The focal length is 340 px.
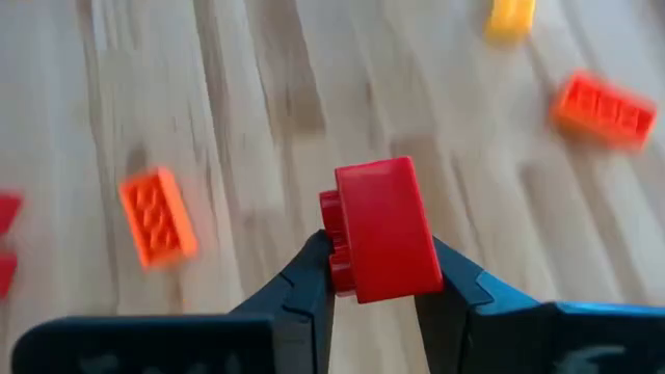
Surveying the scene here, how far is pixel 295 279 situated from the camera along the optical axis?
7.2 centimetres

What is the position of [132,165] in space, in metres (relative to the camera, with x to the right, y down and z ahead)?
(-0.162, -0.018, 0.262)

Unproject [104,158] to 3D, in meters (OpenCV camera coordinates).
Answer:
(-0.185, -0.023, 0.264)

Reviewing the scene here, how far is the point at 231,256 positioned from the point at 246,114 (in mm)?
111

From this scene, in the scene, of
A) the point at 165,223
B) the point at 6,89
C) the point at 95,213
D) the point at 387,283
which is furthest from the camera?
the point at 6,89

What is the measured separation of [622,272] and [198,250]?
0.312 meters

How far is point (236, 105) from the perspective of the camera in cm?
27.2

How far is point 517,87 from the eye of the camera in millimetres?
273

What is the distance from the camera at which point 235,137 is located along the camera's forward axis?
0.266m

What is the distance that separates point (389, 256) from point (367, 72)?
0.230 meters

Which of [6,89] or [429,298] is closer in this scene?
[429,298]

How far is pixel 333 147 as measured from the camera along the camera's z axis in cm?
26.4

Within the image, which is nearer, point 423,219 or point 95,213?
point 423,219

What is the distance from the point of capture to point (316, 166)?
26.1cm

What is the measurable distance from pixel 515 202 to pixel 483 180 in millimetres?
29

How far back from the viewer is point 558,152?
262 millimetres

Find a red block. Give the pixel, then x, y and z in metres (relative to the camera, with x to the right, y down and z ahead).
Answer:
(381, 229), at (0.010, 0.009, 0.077)

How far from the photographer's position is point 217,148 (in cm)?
26.5
